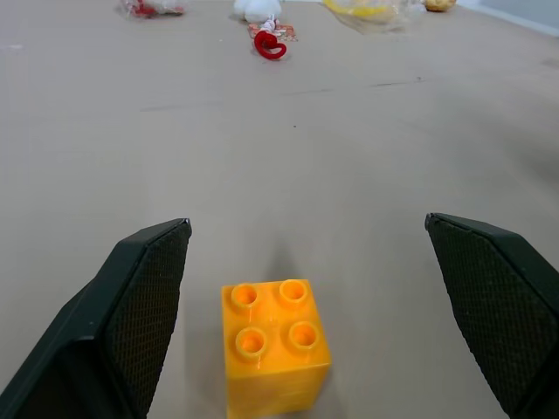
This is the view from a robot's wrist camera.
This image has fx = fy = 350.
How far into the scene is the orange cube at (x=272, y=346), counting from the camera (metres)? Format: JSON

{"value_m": 0.114}

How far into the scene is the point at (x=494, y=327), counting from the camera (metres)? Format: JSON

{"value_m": 0.070}

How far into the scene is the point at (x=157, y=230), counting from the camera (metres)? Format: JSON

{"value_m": 0.086}

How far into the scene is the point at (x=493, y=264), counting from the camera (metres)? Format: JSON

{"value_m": 0.072}

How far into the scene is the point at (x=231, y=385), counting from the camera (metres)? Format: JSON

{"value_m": 0.111}

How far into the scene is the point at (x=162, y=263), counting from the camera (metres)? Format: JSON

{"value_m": 0.078}

